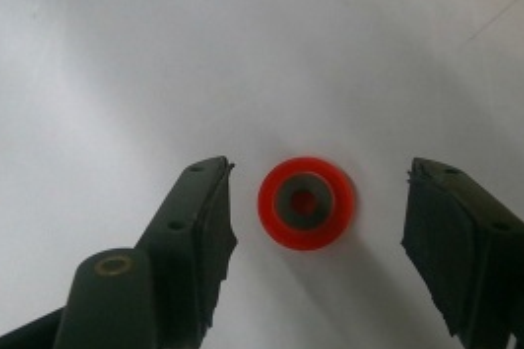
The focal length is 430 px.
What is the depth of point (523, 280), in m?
0.074
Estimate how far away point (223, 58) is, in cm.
15.4
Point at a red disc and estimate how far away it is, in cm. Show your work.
Position in the image: (304, 221)
Edge pixels: (259, 204), (353, 204)
Apparent size = 353 - 259 = 94 px
Real size: about 2.9 cm
Distance = focal length * real size / apparent size = 430 * 2.9 / 94 = 13.3 cm
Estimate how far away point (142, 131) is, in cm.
15.2
